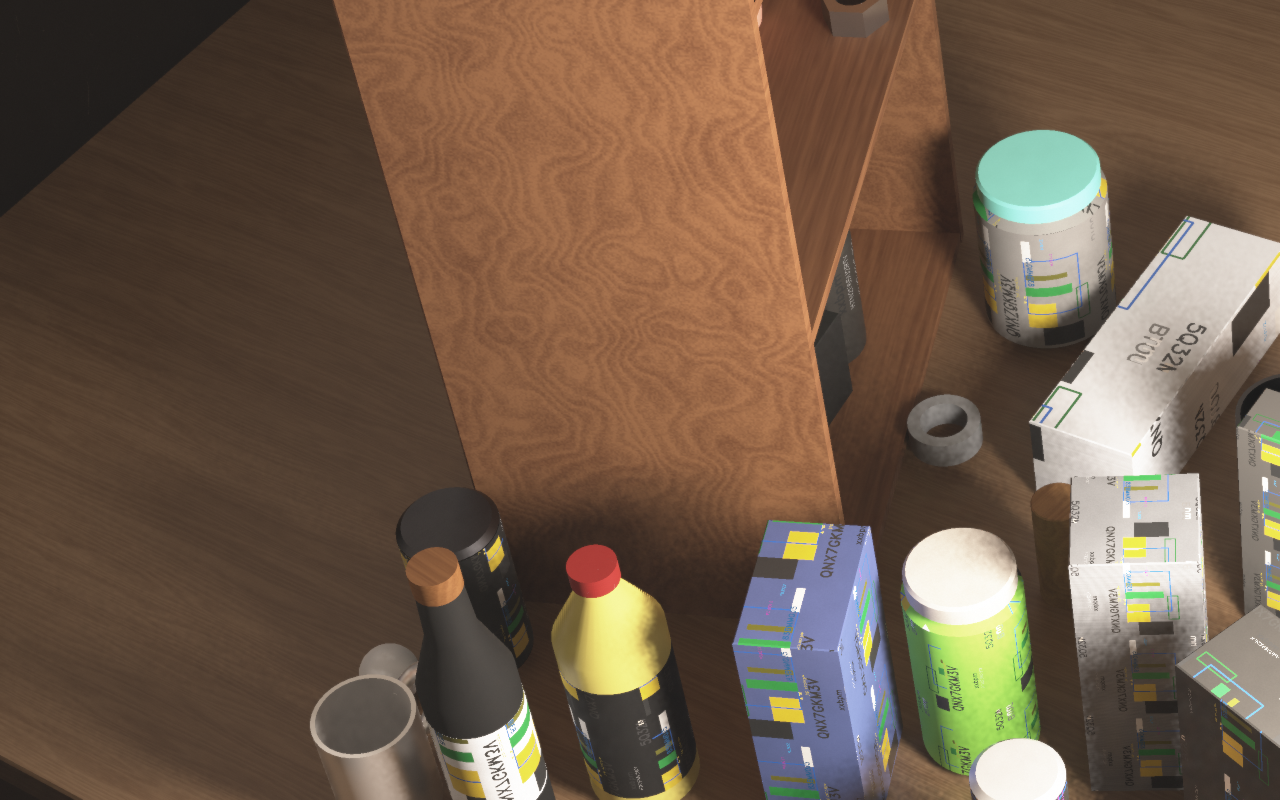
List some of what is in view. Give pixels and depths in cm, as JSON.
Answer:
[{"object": "cylinder", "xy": [1052, 542], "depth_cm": 189.4}]

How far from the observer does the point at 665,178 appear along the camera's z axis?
171.7cm

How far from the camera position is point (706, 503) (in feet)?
6.25

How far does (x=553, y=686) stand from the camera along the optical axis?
1.96m

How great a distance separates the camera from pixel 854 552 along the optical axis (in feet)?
5.75

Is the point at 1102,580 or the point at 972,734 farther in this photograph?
the point at 972,734

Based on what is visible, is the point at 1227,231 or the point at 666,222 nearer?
the point at 666,222

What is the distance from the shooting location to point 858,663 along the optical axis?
1754 mm

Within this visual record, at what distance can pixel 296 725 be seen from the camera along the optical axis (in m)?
1.97

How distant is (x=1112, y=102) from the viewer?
2284 mm

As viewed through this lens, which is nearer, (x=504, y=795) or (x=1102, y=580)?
(x=1102, y=580)

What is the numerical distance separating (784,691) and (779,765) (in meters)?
0.07

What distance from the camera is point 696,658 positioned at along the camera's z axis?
6.421 ft

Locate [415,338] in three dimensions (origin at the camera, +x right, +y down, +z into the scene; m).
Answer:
(-0.163, -0.045, 2.223)

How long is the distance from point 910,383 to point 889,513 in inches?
4.47

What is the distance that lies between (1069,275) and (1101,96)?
0.28 m

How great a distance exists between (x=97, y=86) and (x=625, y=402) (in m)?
0.77

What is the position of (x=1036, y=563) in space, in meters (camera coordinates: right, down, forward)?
(0.254, 0.105, 1.967)
